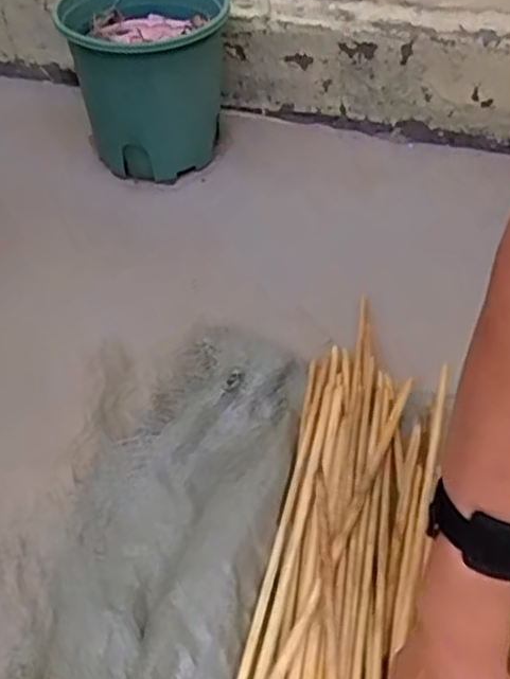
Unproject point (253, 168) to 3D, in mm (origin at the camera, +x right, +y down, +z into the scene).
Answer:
(-1, -253, 1065)

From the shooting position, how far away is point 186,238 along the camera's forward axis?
103.6 centimetres

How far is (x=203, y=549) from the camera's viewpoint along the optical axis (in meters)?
0.61

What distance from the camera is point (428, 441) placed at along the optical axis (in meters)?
0.70

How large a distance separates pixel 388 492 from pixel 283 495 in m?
0.09

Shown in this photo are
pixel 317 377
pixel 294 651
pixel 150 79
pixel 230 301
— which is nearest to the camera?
pixel 294 651

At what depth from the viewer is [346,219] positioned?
1160 millimetres

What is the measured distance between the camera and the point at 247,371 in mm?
731

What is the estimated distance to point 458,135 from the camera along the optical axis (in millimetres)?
1043

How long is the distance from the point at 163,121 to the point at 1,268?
11.46 inches

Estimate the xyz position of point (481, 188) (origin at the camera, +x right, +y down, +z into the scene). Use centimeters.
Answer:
(32.4, -21.7, 104.0)

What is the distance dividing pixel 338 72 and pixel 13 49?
0.55 m

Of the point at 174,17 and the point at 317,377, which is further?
the point at 174,17

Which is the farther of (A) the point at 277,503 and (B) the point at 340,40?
(B) the point at 340,40

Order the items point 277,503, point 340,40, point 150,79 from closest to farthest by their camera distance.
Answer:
point 277,503 → point 150,79 → point 340,40

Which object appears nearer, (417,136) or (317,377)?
(317,377)

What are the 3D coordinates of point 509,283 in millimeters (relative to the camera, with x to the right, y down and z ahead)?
(115, -26, 334)

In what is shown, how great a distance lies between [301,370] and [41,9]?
0.76 m

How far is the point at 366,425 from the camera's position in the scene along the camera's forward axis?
0.71 metres

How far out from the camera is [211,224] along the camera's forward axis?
1051 millimetres

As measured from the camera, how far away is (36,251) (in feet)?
3.12

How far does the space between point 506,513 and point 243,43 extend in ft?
2.77

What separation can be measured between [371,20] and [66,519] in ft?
2.50
